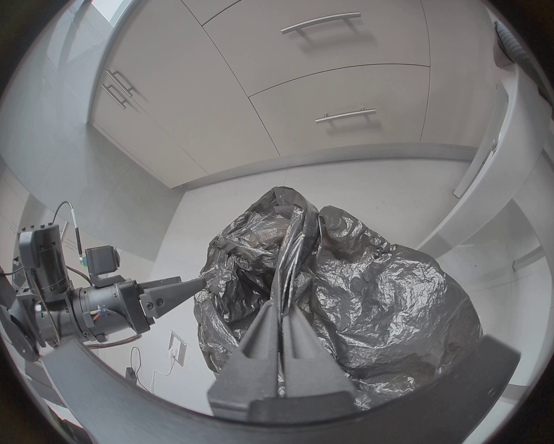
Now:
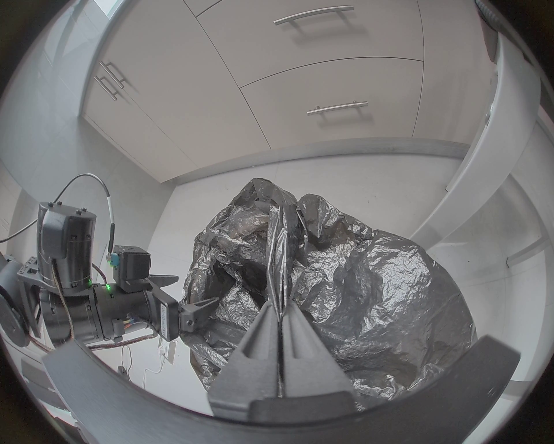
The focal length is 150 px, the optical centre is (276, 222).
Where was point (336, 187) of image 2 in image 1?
[345, 193]
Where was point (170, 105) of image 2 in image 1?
[179, 114]
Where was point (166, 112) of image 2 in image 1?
[176, 121]
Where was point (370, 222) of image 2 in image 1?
[379, 228]
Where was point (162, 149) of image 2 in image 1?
[172, 157]
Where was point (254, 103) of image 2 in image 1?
[263, 112]
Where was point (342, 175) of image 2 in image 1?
[351, 181]
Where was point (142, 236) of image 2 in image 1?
[153, 241]
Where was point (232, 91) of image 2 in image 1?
[242, 100]
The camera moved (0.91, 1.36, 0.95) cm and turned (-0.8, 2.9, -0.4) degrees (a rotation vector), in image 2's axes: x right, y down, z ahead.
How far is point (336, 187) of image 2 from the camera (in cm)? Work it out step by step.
Match in image 1: (345, 193)
Lens distortion: small
Corrected for the turn = (345, 193) rotated by (0.8, -2.9, 0.4) degrees = (336, 192)
Parallax in y = 192 − 187 = 5 px, too small to triangulate
Depth by eye ≈ 46.0 cm
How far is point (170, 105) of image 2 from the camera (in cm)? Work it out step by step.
Match in image 1: (179, 114)
Lens distortion: too large to triangulate
Depth by eye ≈ 34.4 cm
